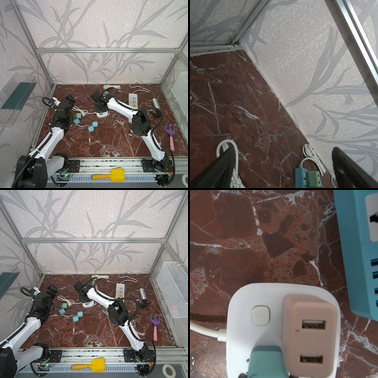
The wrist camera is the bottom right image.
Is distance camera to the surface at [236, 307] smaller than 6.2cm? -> no
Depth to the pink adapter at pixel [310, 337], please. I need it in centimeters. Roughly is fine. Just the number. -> 8
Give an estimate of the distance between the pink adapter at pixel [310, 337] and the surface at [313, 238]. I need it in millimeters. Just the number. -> 104
